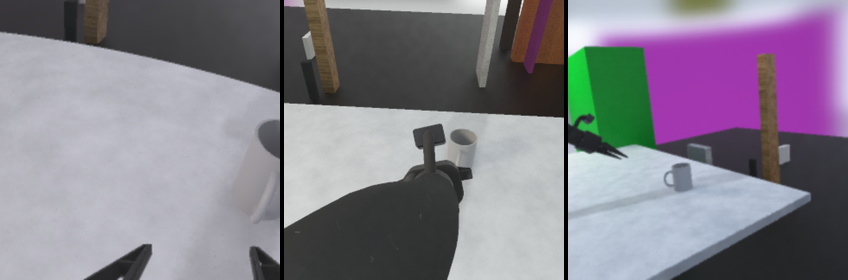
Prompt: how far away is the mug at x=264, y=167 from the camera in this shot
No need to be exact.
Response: It's roughly 30 cm from the lens.

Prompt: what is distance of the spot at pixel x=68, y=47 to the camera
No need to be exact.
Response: Depth: 61 cm.

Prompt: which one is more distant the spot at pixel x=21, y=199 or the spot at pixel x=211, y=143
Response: The spot at pixel x=211, y=143 is further away.

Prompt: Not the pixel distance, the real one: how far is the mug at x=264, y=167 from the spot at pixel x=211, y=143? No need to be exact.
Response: The distance is about 14 cm.

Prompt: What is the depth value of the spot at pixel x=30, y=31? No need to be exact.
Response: Around 239 cm.

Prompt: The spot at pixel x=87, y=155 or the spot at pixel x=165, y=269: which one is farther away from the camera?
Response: It's the spot at pixel x=87, y=155.

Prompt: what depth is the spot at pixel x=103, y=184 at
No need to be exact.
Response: Around 37 cm.

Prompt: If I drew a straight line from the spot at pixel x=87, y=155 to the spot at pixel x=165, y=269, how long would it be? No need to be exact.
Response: About 17 cm.

